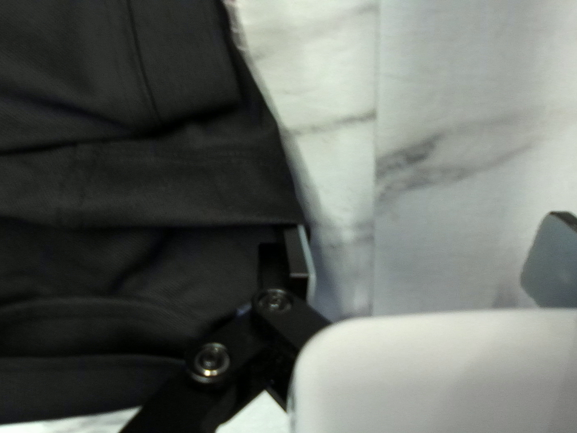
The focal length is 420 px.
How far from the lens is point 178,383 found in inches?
3.60

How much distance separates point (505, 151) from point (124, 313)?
193 mm

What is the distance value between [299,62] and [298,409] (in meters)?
0.146

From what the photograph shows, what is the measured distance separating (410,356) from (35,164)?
13.6cm

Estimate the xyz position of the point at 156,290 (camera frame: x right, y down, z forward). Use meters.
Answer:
(-0.054, 0.030, 0.168)

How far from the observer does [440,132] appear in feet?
0.679

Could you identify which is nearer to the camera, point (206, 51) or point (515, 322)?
point (515, 322)

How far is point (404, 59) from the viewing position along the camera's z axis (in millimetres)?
193

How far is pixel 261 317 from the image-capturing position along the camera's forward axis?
0.332ft

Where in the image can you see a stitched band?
(187, 72)

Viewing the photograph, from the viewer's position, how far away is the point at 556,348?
0.078 meters

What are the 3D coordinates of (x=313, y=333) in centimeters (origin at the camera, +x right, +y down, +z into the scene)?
(0.5, 2.6, 9.6)

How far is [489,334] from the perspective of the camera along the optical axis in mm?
80

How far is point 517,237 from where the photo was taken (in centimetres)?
23.6

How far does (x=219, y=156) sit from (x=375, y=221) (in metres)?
0.088

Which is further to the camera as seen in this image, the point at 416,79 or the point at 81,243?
the point at 416,79

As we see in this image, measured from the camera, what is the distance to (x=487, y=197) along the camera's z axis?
224 mm

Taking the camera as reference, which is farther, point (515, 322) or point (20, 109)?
point (20, 109)
